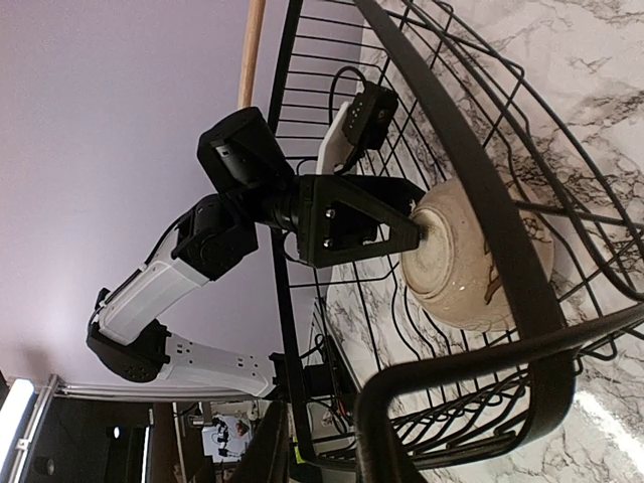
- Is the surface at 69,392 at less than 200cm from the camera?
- yes
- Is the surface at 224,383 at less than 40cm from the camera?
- no
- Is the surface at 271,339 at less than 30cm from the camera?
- no
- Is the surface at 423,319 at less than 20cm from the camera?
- no
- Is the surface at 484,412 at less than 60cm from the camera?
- yes
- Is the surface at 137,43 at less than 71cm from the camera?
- yes
